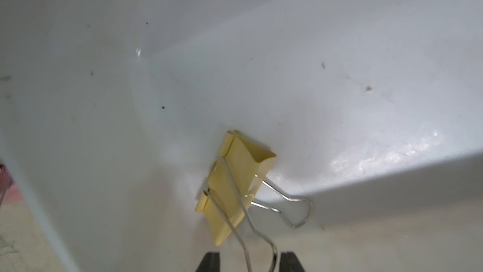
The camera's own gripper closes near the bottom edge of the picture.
The Euclidean distance from the gripper fingertips to the yellow clip located at (249,159) is 1.6 inches.
